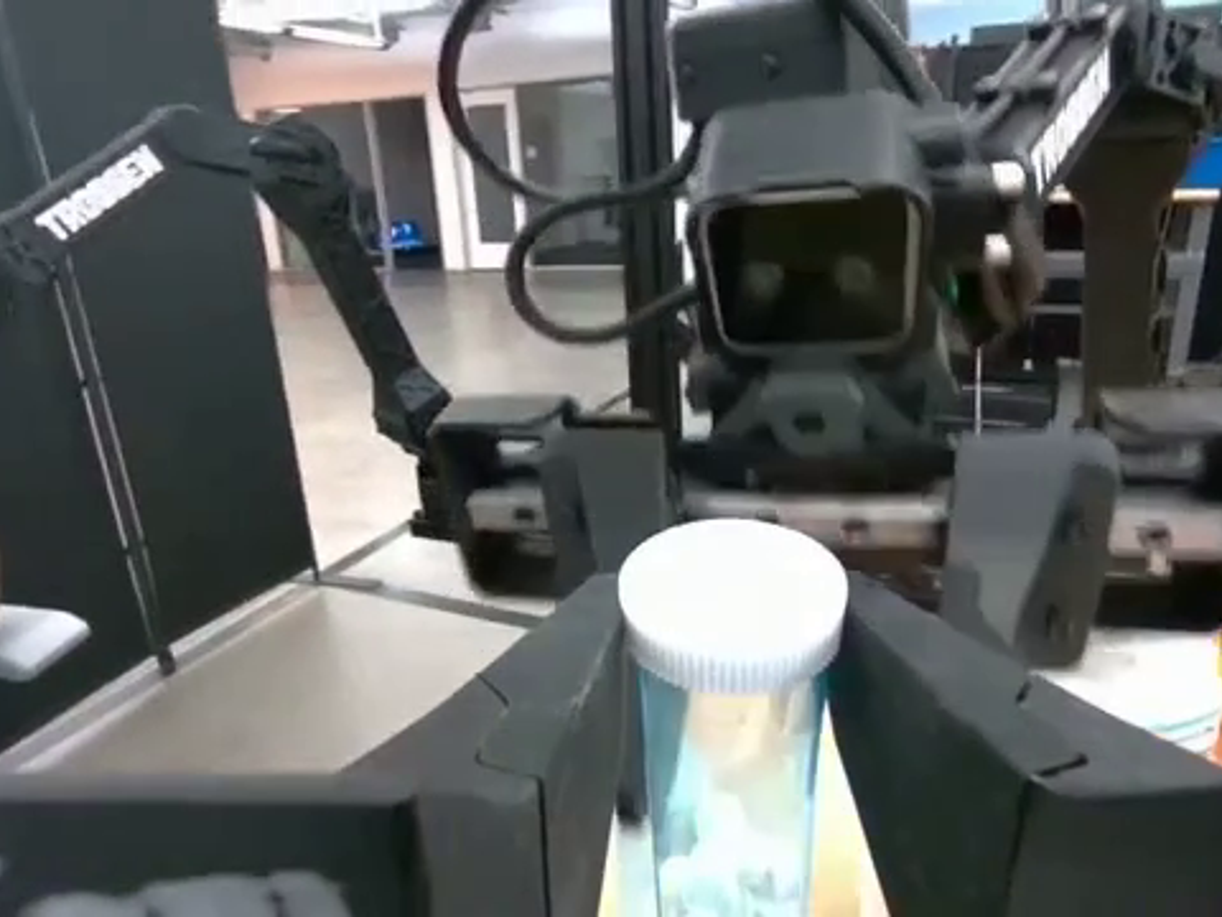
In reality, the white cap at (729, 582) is 0.02 m wide.
